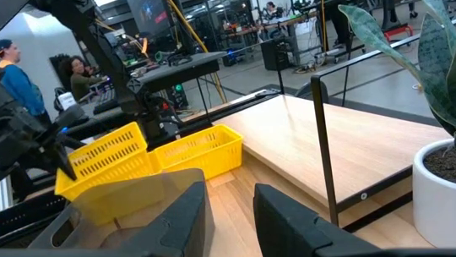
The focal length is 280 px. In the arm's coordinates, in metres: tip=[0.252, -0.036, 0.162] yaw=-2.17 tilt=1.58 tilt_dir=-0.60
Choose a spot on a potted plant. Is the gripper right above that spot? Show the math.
Potted plant: at (446, 161)
Where the gripper would land: below the image
Gap right in the image ≈ 0.178 m
Gap up in the image ≈ 0.120 m
Image right, in the arm's axes = (cos(yaw), sin(yaw)) = (cos(-2.17), sin(-2.17)) = (-0.564, -0.826)
Image up, in the arm's axes = (-sin(yaw), cos(yaw)) = (0.826, -0.564)
Move = gap right × image right + gap up × image up = 0.178 × (-0.564, -0.826) + 0.120 × (0.826, -0.564) = (-0.001, -0.215) m
Goal = tip + move = (0.252, -0.036) + (-0.001, -0.215) = (0.251, -0.251) m
Length of the move = √((-0.001)² + (-0.215)²) = 0.215 m
Lined up (within 0.02 m)? 0.215 ≥ 0.02, so no
